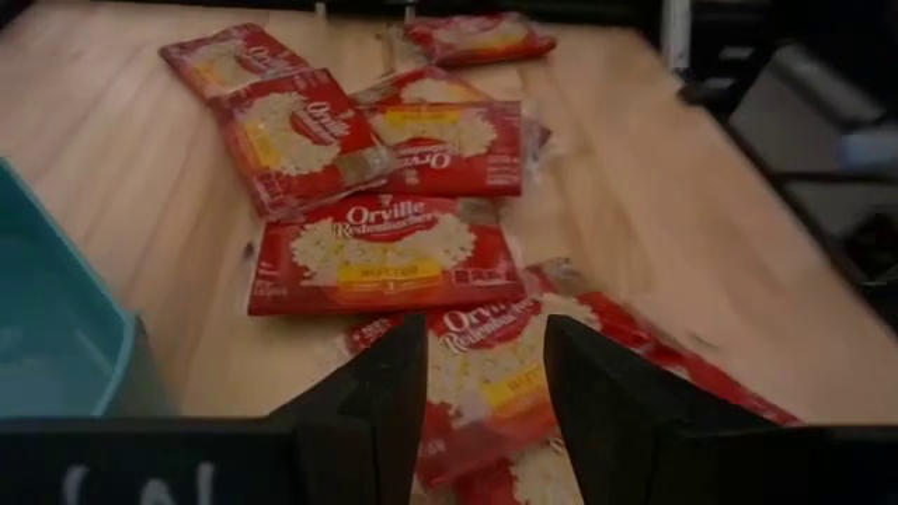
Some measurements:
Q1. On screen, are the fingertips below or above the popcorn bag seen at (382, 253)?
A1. Below.

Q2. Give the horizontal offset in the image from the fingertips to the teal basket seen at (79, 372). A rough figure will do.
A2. 202 millimeters left.

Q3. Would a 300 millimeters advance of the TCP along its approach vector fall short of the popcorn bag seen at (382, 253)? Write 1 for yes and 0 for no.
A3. 0

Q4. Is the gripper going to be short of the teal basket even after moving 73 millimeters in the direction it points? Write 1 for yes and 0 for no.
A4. 1

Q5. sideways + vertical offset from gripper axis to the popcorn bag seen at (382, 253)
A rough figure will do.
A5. 55 millimeters left; 40 millimeters down.

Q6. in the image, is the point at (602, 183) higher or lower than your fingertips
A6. Higher.

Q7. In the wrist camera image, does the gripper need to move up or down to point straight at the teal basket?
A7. Down.

